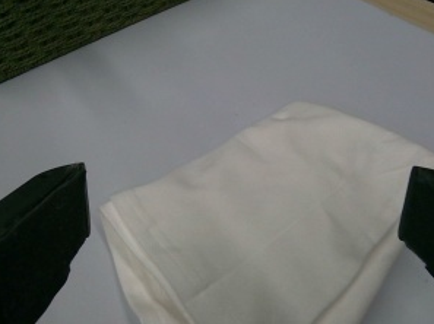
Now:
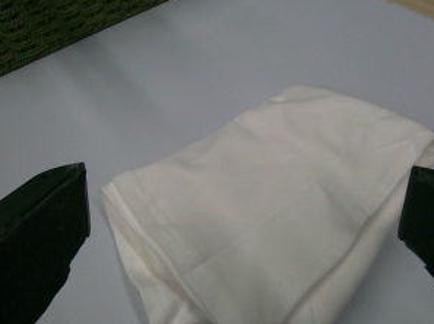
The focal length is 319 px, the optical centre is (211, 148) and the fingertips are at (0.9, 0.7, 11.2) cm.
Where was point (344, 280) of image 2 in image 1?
[349, 310]
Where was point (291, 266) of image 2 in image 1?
[295, 294]
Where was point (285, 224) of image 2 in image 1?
[289, 249]
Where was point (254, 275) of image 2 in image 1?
[258, 303]
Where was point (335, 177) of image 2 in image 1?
[339, 201]
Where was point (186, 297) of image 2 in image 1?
out of view
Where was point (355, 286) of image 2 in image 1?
[361, 316]
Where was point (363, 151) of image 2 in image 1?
[368, 174]
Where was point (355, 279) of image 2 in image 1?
[361, 309]
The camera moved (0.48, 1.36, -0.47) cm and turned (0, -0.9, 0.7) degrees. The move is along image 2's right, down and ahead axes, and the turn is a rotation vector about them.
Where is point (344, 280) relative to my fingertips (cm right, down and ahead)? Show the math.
Match in image 1: (349, 310)
Lens distortion: small
With the camera's turn undone = (349, 310) rotated by (0, 0.9, -0.7) degrees = (357, 309)
Disparity in y = 309 - 280 = 29 px
Pixels from centre = 309 - 148 = 161 px
Depth = (focal length * move down - pixels from centre * move ahead) / disparity = (319 * 1.36 - 161 * (-0.47)) / 29 = (433.84 - (-75.67)) / 29 = 509.51 / 29 = 17.6 cm
Right of the camera = (x - centre x) * depth / focal length = (344 - 211) * 17.6 / 319 = 7.3 cm
Down from the camera = (y - centre y) * depth / focal length = (280 - 148) * 17.6 / 319 = 7.3 cm
Offset = (right, down, depth) - fingertips = (7.3, 7.3, 17.6) - (0.9, 0.7, 11.2) = (6.4, 6.6, 6.4) cm
Between the fingers? no
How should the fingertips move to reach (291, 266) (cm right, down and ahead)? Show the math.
Match in image 1: (295, 294)
Lens distortion: small
With the camera's turn undone = (295, 294) rotated by (0, 0.9, -0.7) degrees = (302, 294)
Disparity in y = 294 - 266 = 28 px
Pixels from centre = 294 - 148 = 146 px
Depth = (focal length * move down - pixels from centre * move ahead) / disparity = (319 * 1.36 - 146 * (-0.47)) / 28 = (433.84 - (-68.62)) / 28 = 502.46 / 28 = 17.9 cm
Right of the camera = (x - centre x) * depth / focal length = (291 - 211) * 17.9 / 319 = 4.5 cm
Down from the camera = (y - centre y) * depth / focal length = (266 - 148) * 17.9 / 319 = 6.6 cm
Offset = (right, down, depth) - fingertips = (4.5, 6.6, 17.9) - (0.9, 0.7, 11.2) = (3.6, 5.9, 6.7) cm
Between the fingers? no
